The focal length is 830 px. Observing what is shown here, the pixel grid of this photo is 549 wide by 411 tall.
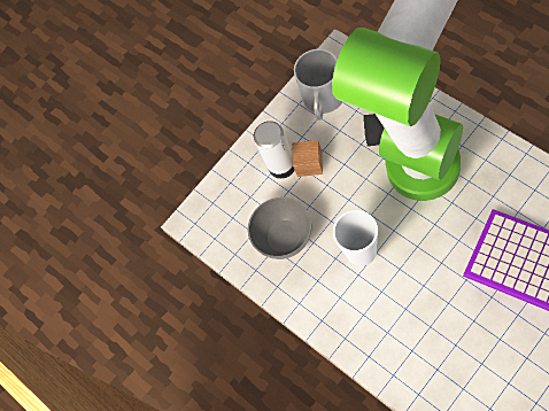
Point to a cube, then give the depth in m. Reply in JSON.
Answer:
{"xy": [307, 159], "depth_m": 1.498}

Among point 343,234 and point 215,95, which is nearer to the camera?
point 343,234

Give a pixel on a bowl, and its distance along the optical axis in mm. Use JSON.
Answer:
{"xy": [279, 227], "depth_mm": 1504}

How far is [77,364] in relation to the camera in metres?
2.499

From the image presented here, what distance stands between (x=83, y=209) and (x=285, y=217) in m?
1.359

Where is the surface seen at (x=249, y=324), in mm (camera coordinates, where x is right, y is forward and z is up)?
(-72, 2440, -348)

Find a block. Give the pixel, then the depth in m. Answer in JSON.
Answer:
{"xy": [372, 130], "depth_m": 1.498}

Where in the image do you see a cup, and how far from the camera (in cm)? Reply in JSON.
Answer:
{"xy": [356, 237], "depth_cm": 145.6}

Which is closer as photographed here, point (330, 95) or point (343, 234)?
point (343, 234)

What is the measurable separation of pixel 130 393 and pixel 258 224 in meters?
1.137

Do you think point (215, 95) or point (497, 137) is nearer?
point (497, 137)

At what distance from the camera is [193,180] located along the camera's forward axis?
2665 mm

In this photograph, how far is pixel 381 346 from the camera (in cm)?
138.7

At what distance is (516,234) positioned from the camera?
4.584 ft

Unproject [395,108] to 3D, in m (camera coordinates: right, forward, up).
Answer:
(0.154, 1.050, 0.123)

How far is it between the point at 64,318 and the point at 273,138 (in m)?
1.384

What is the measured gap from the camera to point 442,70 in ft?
8.666

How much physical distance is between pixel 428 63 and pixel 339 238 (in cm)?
43.8

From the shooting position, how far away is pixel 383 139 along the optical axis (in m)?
1.379

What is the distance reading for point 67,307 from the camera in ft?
8.464

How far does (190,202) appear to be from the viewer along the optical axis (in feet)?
5.134
